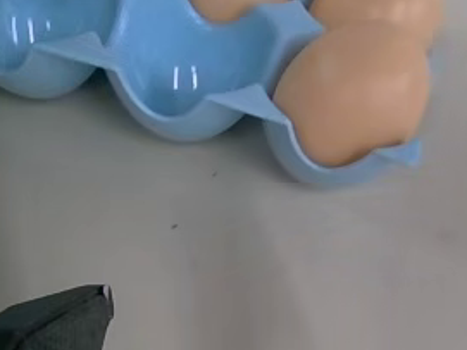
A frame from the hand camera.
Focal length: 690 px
The true width of the egg near (x=354, y=92) is 38 millimeters.
